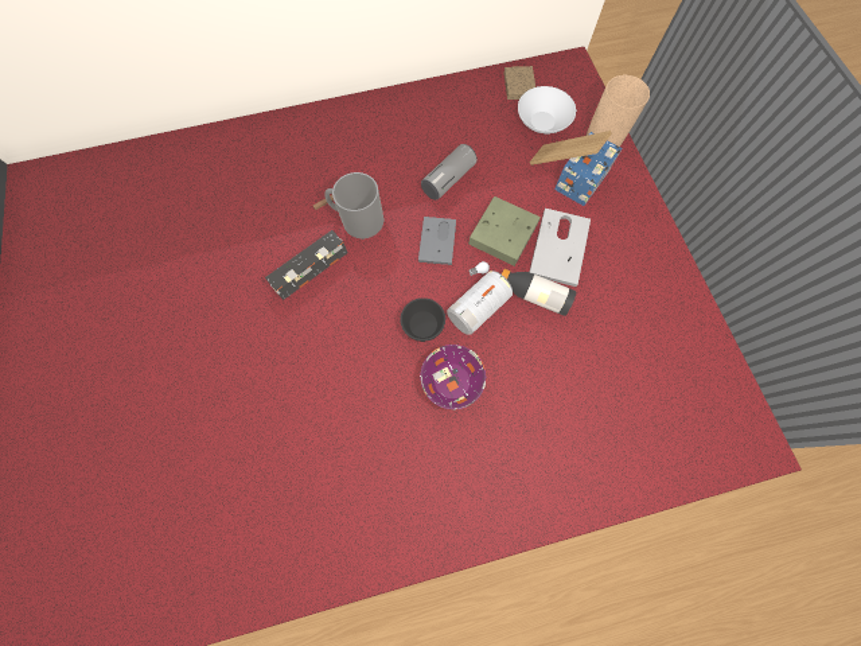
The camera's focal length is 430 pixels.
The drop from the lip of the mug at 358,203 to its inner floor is 0.102 m.
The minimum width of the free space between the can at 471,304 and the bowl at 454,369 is 0.033 m.
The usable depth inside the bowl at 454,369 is 0.045 m.
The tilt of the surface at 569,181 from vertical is 0 deg.
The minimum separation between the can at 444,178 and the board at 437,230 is 0.042 m.
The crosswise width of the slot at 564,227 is 0.025 m.
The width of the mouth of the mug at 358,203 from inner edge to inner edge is 0.084 m.
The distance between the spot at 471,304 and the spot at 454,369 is 0.130 m.
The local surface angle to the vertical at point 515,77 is 90 deg.
